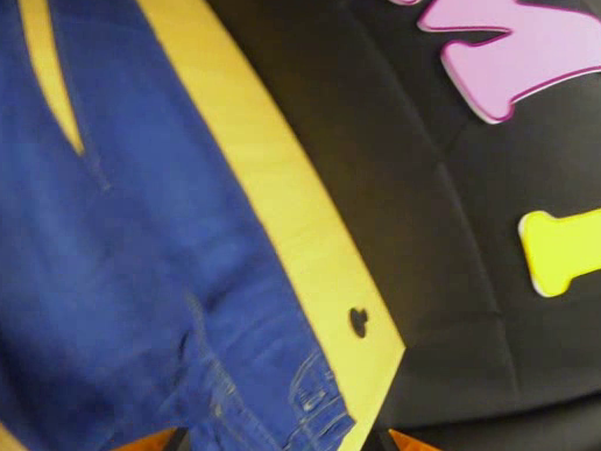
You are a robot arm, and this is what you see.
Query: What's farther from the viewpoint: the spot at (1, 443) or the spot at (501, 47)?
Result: spot at (501, 47)
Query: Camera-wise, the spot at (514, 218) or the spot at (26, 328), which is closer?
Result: spot at (26, 328)
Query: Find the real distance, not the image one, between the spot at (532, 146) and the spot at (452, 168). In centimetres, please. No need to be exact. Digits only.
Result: 13
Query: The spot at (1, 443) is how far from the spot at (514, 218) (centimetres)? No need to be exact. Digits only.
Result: 64
